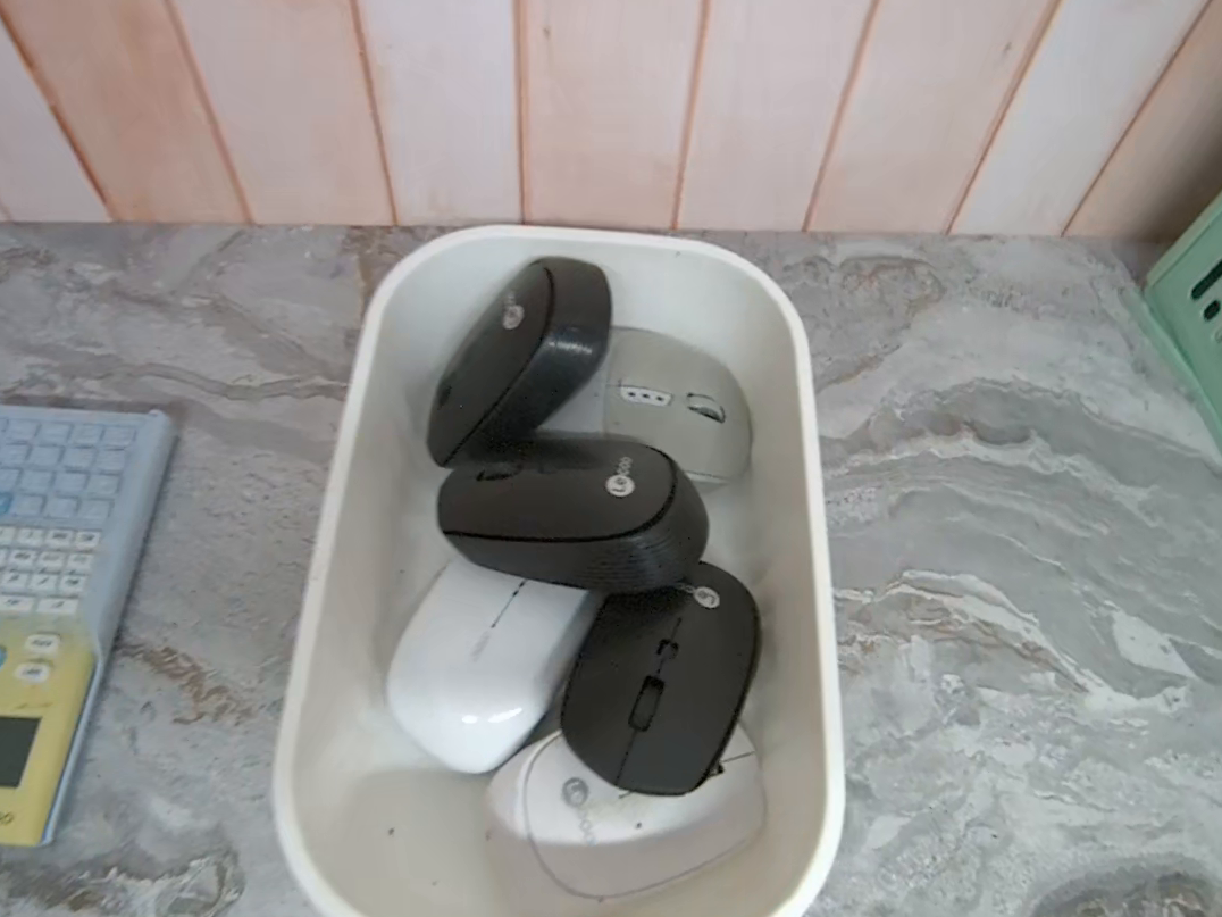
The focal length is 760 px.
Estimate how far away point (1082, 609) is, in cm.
31.8
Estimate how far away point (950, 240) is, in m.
0.399
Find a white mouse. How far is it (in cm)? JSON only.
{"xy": [495, 630], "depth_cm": 27.4}
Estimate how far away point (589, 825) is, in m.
0.249
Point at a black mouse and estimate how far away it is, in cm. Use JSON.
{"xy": [662, 672], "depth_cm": 25.5}
